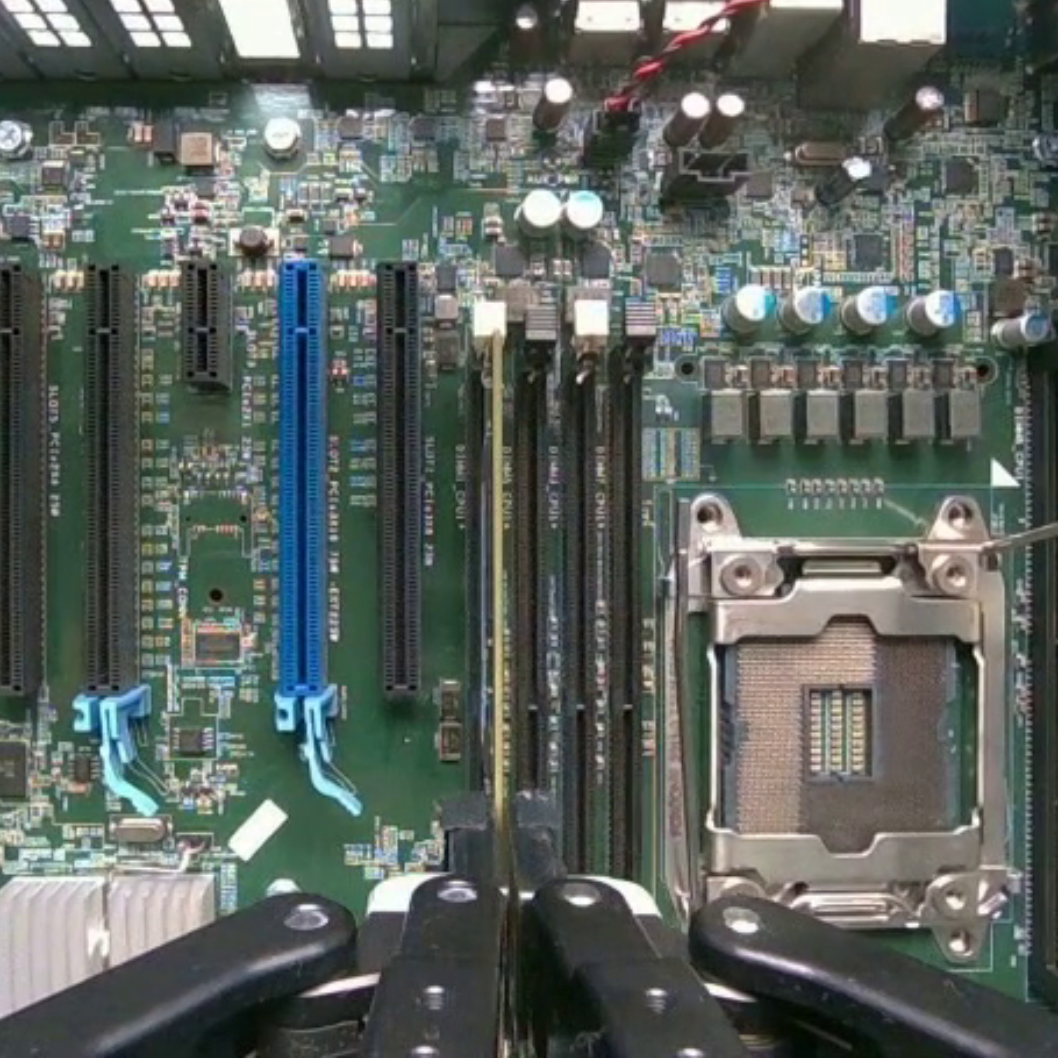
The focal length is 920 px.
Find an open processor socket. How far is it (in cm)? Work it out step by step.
Position in the image: (847, 731)
Edges: (711, 730), (1004, 727)
Size in pixels = sqrt((1004 - 711)^2 + (730 - 727)^2) = 293 px
Physical size ≈ 6.6 cm
Depth = focal length * physical size / size in pixels = 920 * 6.6 / 293 = 20.7 cm
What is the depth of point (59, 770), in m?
0.20
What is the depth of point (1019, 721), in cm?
20.3
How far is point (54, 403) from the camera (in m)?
0.20
